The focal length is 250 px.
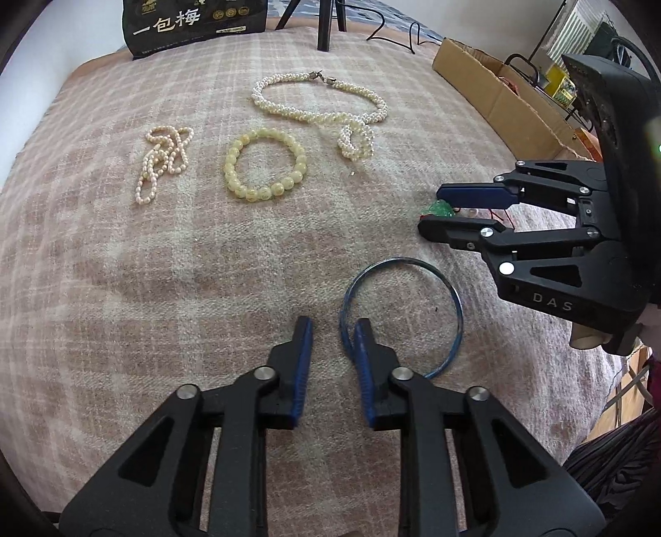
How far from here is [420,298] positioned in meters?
0.134

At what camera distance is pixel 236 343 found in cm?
11.0

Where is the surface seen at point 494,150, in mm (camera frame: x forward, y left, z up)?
(214, -175, 118)

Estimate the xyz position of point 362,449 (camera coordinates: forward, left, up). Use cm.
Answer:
(9.8, -1.5, -9.2)

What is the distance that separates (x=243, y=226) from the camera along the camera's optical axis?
13.2 cm

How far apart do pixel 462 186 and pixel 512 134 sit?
0.168m

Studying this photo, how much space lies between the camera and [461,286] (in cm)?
14.1

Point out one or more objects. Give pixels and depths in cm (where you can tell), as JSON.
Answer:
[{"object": "blue wire bangle", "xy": [403, 314]}, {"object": "checked blanket", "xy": [124, 289], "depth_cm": 10.5}]

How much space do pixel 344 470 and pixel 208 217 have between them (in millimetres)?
152

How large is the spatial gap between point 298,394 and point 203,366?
0.061 metres

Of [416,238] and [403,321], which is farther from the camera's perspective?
[416,238]

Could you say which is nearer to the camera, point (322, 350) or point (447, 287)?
point (322, 350)

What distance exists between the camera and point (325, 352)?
0.116m

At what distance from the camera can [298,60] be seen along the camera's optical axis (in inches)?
8.89

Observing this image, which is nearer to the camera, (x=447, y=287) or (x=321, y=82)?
(x=447, y=287)

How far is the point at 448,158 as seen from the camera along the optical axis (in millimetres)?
188

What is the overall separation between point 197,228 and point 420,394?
13.2 centimetres

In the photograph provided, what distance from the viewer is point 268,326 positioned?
0.116 m
